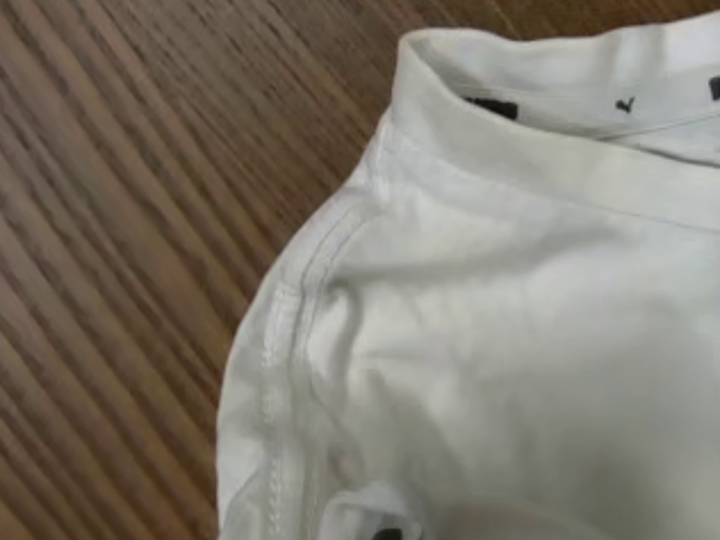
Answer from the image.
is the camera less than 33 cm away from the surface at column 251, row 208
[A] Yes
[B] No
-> [A]
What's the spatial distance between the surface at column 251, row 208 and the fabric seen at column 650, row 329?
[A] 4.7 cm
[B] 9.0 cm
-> [B]
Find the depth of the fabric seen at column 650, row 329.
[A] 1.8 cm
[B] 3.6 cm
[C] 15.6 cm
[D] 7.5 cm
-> [C]
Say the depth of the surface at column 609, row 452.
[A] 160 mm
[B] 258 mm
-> [A]
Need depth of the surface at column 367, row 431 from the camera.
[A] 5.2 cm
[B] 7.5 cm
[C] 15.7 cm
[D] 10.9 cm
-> [C]
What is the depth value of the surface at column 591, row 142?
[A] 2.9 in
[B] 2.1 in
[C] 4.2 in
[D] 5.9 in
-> [D]
